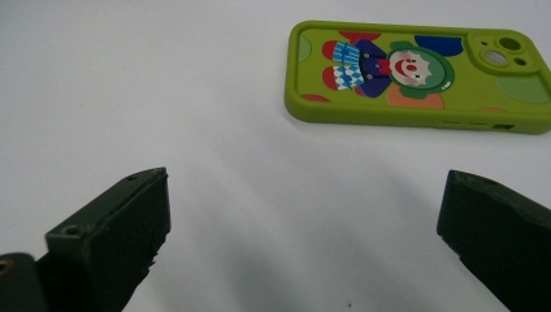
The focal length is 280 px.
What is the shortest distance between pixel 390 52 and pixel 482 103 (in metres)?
0.058

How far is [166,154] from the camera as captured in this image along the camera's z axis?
0.150 m

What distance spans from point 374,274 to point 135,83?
171mm

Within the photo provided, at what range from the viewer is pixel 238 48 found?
19.1 centimetres

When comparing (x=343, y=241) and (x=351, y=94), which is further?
(x=351, y=94)

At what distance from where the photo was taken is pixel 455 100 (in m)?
0.153

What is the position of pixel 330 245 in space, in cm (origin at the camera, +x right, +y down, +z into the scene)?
(2.4, 3.9, 12.4)

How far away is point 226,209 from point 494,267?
0.329 ft

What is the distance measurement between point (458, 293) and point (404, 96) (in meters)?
0.097

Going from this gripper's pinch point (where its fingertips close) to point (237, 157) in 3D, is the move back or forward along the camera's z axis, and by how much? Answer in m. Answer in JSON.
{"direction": "forward", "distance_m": 0.035}

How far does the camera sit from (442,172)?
14.1 centimetres

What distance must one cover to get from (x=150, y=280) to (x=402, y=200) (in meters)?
0.118

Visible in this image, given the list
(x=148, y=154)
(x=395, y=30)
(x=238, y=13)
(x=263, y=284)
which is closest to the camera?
(x=263, y=284)

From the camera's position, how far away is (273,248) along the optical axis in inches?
4.88

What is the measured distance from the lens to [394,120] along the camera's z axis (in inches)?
5.98

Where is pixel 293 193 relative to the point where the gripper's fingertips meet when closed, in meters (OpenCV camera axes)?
(0.000, 0.011, 0.025)

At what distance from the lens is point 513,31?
17.8 centimetres

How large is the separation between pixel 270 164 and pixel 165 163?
5.5 centimetres

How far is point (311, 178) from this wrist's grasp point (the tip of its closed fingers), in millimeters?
30

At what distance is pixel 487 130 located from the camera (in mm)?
153

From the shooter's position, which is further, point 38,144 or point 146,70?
point 146,70

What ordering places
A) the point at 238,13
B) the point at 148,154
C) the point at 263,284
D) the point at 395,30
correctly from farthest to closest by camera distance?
1. the point at 238,13
2. the point at 395,30
3. the point at 148,154
4. the point at 263,284

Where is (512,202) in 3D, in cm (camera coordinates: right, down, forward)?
(5.6, 1.1, 6.6)

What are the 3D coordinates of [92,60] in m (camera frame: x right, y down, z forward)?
(-0.123, -0.064, 0.188)

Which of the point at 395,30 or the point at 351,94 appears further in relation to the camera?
the point at 395,30

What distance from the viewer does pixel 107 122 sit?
6.35 inches

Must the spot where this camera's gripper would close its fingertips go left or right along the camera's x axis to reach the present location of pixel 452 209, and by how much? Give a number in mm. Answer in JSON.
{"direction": "right", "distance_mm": 43}
